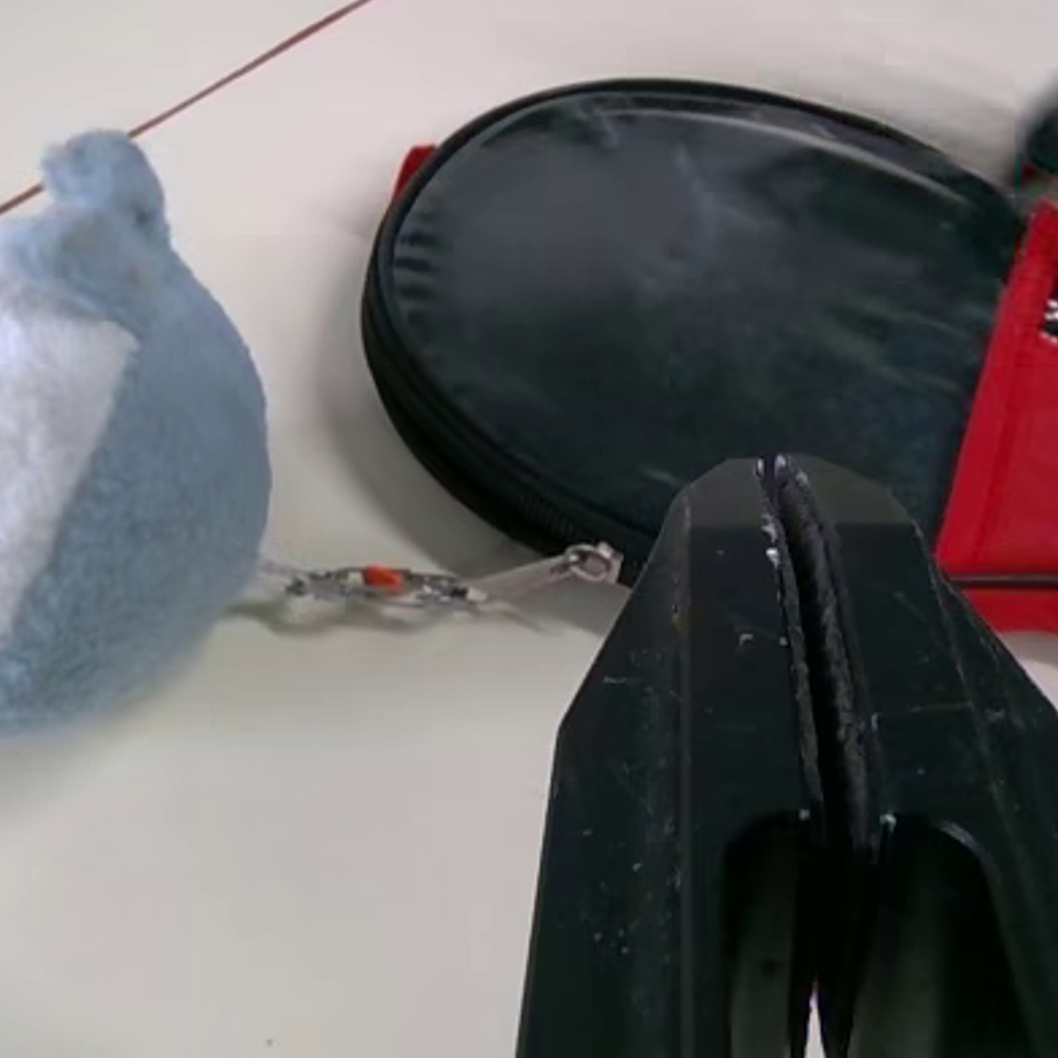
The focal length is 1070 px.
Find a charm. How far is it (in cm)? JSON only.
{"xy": [9, 481], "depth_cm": 13.3}
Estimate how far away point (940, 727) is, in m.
0.061
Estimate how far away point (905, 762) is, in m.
0.059
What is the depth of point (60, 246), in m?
0.138
